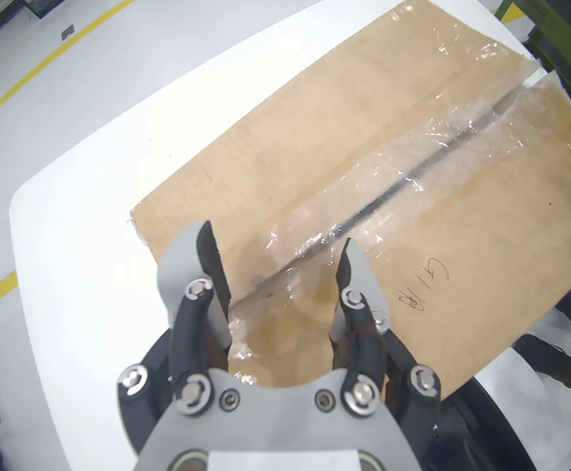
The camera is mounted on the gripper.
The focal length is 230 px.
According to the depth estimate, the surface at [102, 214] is 37.8 centimeters from the camera.
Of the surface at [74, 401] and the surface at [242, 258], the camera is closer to the surface at [242, 258].
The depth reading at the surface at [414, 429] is 6.0 centimeters.
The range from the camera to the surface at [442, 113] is 15.1 centimeters.
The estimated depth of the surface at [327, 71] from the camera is 17.4 centimeters.
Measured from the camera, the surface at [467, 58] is 15.6 centimeters away.
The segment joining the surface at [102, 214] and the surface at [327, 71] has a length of 42.0 centimeters.
